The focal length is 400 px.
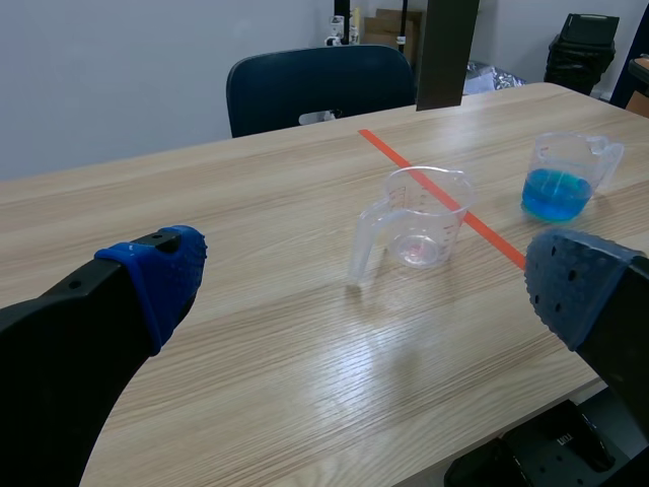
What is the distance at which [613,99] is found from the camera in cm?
123.8

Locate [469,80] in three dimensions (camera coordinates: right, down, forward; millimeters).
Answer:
(840, -1013, 2360)

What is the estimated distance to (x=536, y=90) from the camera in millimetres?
884

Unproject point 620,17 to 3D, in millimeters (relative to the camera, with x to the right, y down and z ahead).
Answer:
(1621, -1293, 2194)

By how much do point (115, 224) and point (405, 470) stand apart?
44.8cm

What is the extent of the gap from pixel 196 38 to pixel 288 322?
175.2cm

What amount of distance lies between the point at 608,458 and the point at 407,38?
258.0cm

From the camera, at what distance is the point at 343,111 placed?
94.0 cm

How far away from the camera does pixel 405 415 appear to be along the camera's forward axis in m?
0.322

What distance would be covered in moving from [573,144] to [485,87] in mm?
2039

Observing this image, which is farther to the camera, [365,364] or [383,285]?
[383,285]

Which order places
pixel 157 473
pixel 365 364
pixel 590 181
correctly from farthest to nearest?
pixel 590 181
pixel 365 364
pixel 157 473

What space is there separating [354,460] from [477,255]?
0.908 ft

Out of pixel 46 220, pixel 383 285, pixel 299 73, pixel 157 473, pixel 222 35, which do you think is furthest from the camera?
pixel 222 35

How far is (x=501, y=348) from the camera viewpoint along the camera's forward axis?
36.9cm

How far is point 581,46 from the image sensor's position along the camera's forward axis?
214.9 centimetres

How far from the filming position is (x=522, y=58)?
2.512 meters

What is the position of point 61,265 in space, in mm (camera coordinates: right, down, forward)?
(-309, 17, 458)

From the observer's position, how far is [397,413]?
1.062 ft

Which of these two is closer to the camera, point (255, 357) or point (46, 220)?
point (255, 357)

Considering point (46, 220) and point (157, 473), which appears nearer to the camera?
point (157, 473)

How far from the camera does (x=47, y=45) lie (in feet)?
4.730

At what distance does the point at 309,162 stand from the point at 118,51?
4.623 feet
